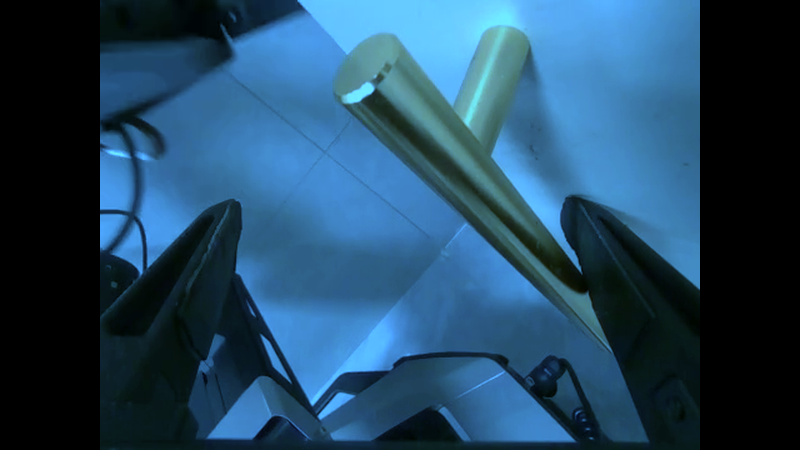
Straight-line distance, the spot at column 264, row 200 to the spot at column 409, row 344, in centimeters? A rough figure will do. 46
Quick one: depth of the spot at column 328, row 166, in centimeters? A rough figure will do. 64
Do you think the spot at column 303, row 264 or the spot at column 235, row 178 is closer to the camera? spot at column 235, row 178
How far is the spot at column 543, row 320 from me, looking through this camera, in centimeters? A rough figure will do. 74
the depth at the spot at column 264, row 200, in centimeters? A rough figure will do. 63
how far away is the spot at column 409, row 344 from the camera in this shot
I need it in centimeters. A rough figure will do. 90
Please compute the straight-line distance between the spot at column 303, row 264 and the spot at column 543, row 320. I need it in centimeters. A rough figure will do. 44
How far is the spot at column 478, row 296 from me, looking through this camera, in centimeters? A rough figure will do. 85
